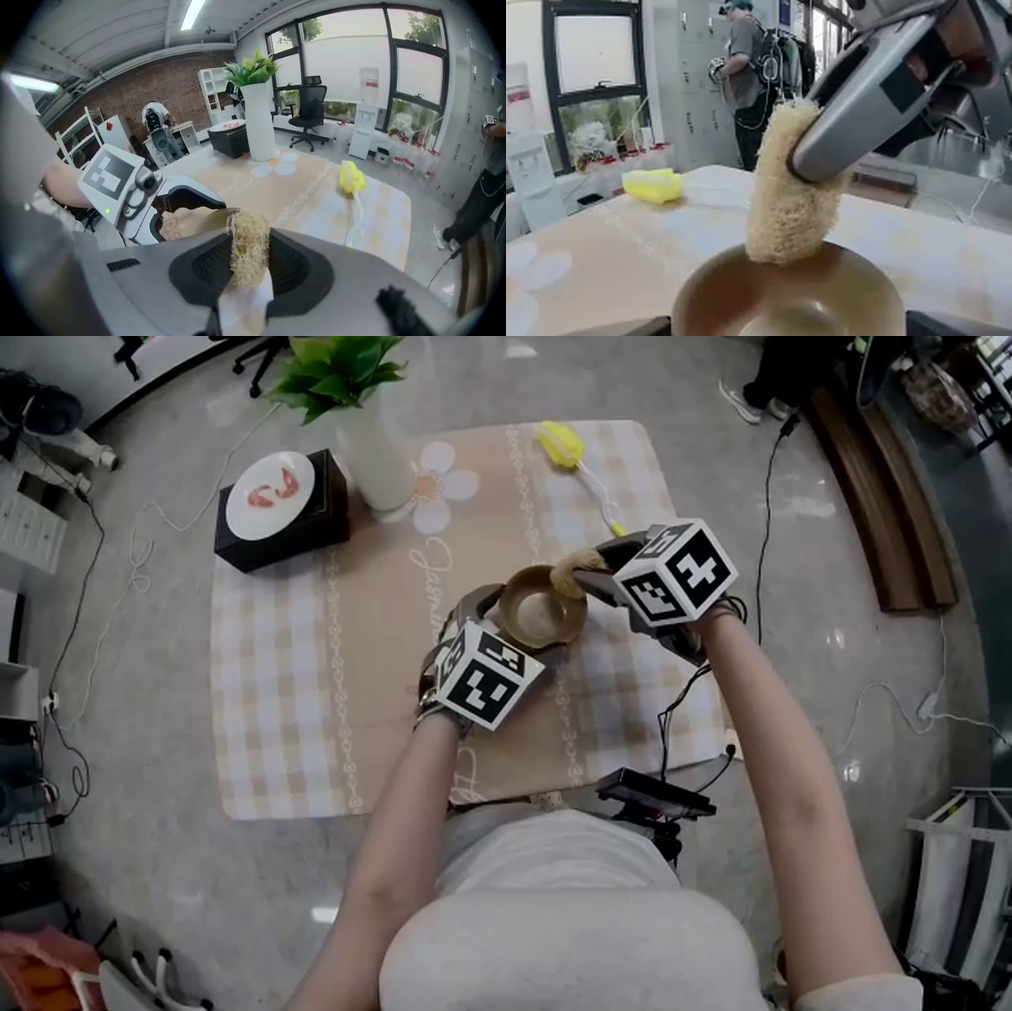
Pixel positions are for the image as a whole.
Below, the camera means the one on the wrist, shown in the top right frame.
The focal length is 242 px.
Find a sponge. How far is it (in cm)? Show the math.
Location: (792, 188)
Edge pixels: (753, 175), (841, 194)
Size in pixels = √((841 − 753)² + (194 − 175)²) = 90 px
Actual size ≈ 5.2 cm
Depth = focal length × actual size ÷ size in pixels = 242 × 5.2 ÷ 90 = 14.0 cm
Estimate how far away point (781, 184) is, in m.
0.132
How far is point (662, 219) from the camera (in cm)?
28.1
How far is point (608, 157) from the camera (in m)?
1.894
